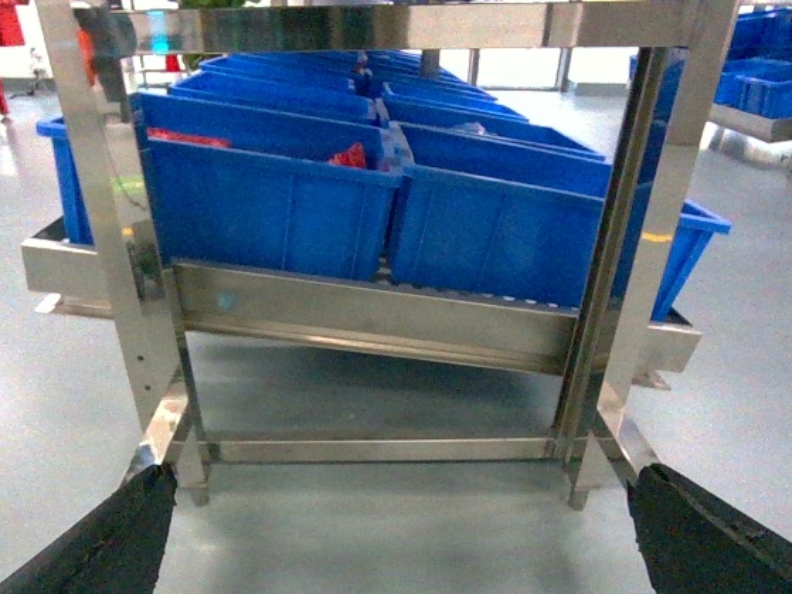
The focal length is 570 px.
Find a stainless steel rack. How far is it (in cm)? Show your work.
Position in the image: (604, 343)
Edge pixels: (24, 245), (667, 254)
Span in the image = sqrt((667 - 24)^2 + (254 - 245)^2) = 643 px
True span: about 81.0 cm
Distance from the camera = focal length * true span / span in the image = 570 * 81.0 / 643 = 71.8 cm
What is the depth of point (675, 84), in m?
0.56
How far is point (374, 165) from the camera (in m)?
1.03
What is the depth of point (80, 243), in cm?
79.2
